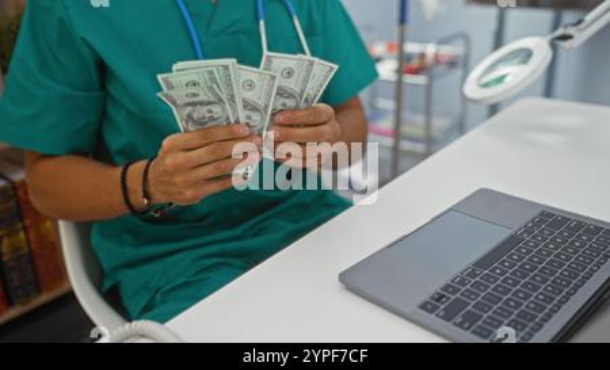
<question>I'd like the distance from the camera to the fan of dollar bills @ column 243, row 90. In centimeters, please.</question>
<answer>Around 85.4 cm</answer>
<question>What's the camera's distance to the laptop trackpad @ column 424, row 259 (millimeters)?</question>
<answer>Around 796 mm</answer>
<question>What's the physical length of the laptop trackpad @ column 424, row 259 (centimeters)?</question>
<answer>Around 13.9 cm</answer>
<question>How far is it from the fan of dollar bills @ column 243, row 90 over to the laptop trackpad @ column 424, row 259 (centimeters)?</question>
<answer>Around 23.0 cm</answer>
